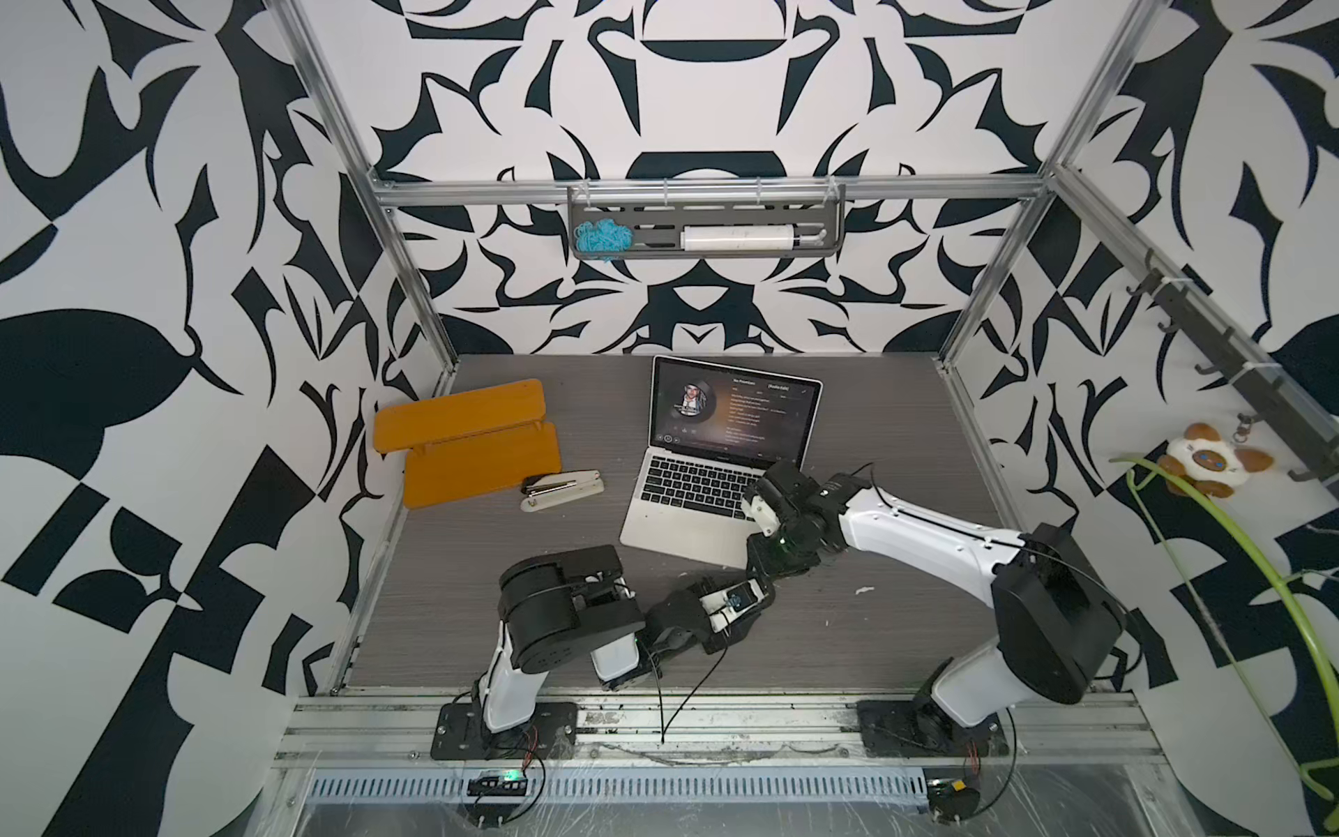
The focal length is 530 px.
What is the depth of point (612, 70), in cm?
81.1
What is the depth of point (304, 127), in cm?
79.6
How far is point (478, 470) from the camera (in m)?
1.01
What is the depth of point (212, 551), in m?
0.63
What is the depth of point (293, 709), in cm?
77.3
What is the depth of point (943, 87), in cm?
83.0
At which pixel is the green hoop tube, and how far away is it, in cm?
(1316, 784), 53.2 cm
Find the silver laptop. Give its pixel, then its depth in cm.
(714, 430), 99.9 cm
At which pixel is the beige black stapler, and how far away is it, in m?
(541, 490), 0.977 m
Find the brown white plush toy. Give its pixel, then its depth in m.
(1216, 465), 0.608 m
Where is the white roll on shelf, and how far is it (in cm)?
(694, 237), 91.4 cm
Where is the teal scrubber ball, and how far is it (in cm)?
(604, 237), 92.0 cm
